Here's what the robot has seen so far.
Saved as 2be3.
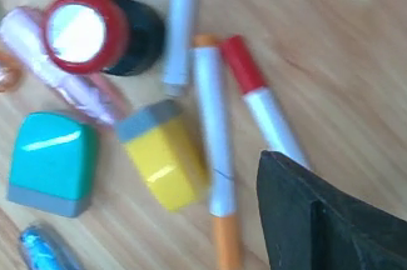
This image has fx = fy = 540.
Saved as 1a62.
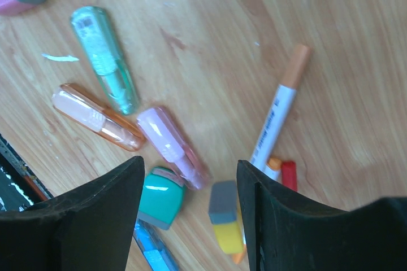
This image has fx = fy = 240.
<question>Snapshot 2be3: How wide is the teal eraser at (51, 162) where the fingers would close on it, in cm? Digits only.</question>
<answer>5</answer>
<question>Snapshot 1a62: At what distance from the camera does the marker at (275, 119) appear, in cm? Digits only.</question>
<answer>19</answer>
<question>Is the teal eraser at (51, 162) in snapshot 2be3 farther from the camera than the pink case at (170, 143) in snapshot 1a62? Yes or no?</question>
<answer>Yes.</answer>
